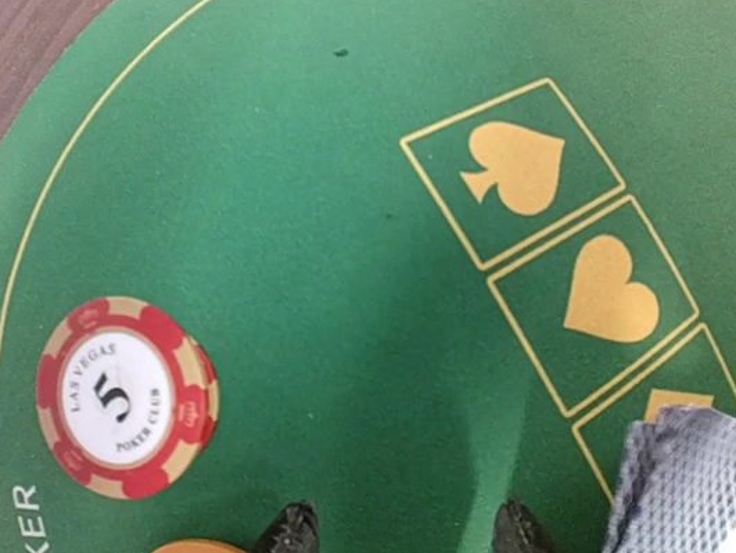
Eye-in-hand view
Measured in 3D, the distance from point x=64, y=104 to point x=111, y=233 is 0.06m.
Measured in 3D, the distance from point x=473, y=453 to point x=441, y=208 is 0.06m.
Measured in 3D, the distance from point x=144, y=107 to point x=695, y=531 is 0.19m.
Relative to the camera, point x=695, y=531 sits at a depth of 0.07m.
